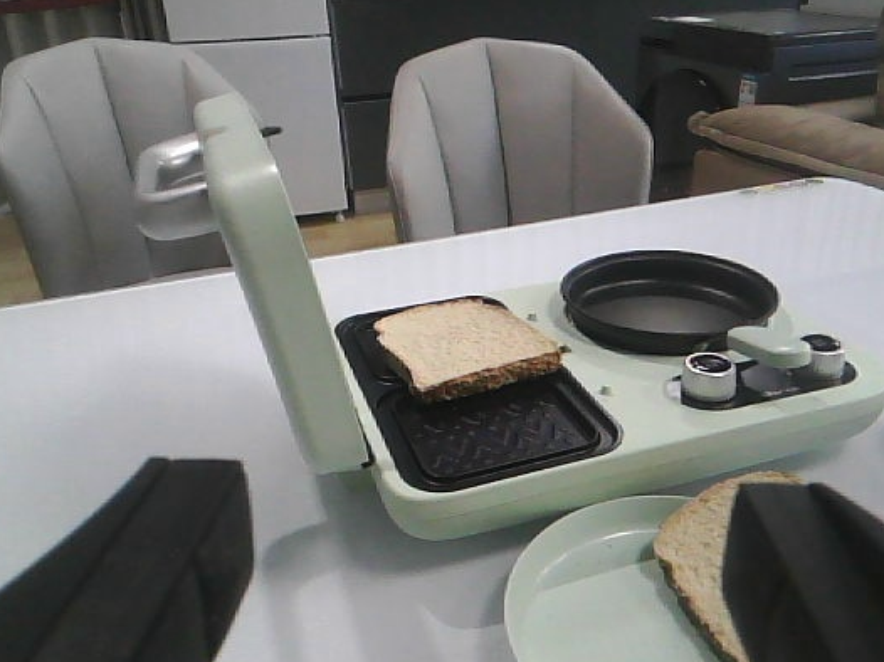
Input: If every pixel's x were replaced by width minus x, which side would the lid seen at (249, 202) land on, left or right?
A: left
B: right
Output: B: right
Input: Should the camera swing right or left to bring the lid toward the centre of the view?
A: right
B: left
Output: B: left
